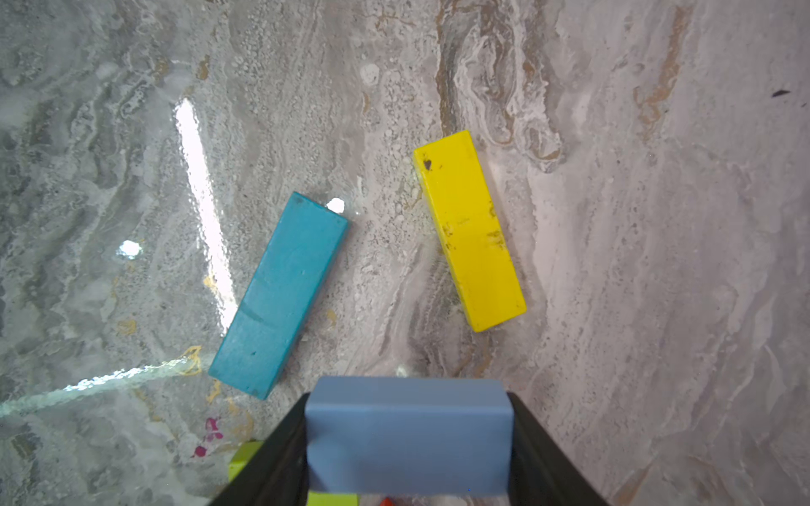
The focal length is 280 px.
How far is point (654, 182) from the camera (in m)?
0.159
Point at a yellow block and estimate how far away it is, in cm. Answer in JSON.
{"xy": [445, 160], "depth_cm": 13.6}
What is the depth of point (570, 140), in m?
0.155
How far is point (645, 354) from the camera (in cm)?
16.2
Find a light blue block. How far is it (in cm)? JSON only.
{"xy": [305, 241], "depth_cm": 13.3}
